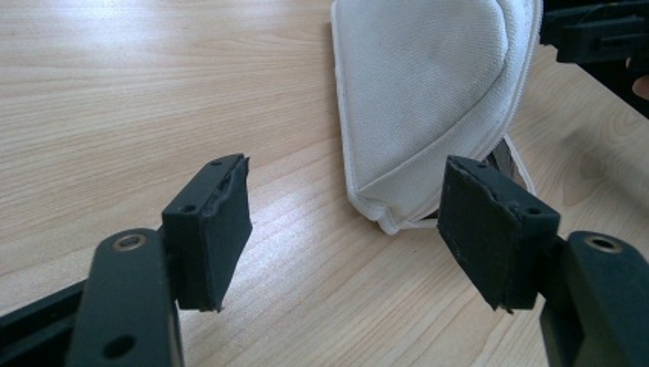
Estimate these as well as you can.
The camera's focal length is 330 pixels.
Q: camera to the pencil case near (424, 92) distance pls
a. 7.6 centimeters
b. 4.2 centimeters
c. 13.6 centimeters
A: c
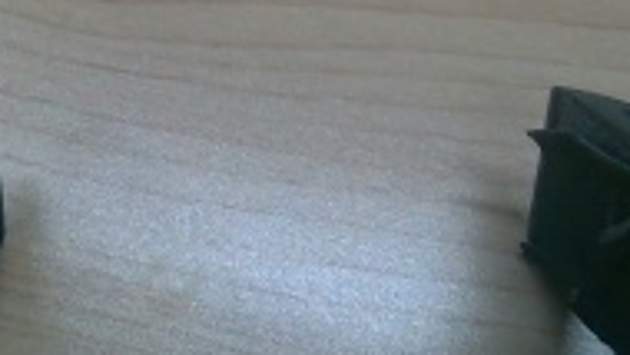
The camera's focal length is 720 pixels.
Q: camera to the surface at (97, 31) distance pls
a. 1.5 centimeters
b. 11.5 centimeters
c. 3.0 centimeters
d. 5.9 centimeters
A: b
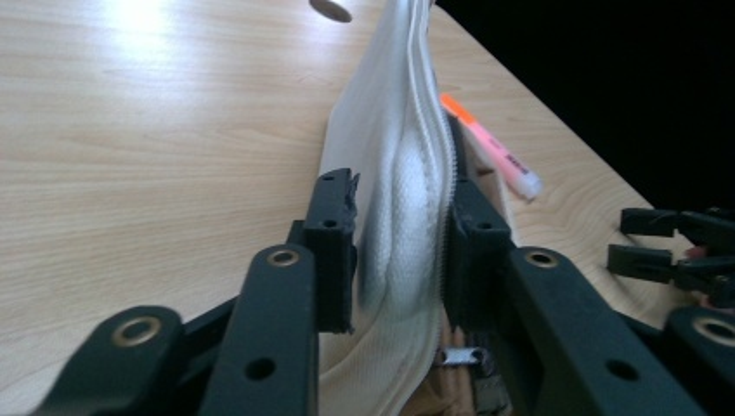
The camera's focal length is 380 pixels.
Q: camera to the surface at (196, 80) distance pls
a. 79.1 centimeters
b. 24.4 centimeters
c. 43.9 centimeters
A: b
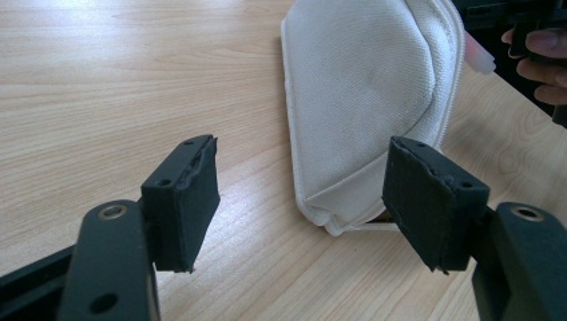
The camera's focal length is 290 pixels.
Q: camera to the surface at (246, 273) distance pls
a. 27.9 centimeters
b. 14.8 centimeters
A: b
